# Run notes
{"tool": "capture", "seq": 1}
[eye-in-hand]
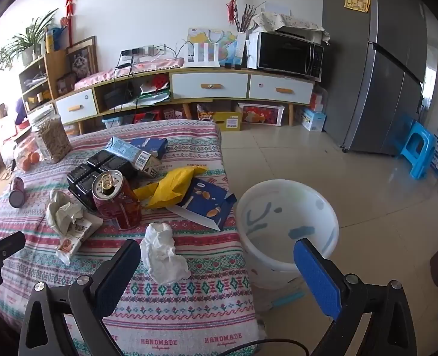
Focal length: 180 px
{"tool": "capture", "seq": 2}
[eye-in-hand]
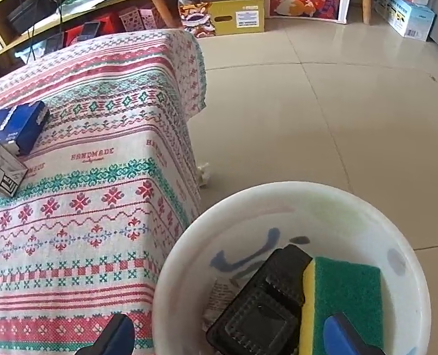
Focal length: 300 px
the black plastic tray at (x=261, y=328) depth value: 19.0 cm
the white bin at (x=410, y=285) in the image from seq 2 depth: 15.9 cm
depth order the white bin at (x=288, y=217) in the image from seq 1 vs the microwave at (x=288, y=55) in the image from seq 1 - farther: the microwave
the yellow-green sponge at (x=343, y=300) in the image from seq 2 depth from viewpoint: 18.1 cm
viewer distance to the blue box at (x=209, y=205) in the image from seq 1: 26.4 cm
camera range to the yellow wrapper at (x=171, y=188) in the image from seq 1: 24.9 cm
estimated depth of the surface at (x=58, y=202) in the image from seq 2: 21.3 cm
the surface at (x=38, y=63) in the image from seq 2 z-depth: 37.1 cm
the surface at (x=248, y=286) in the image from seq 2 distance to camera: 21.8 cm
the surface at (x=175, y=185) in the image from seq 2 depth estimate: 28.5 cm
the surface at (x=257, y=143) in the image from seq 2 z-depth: 63.6 cm
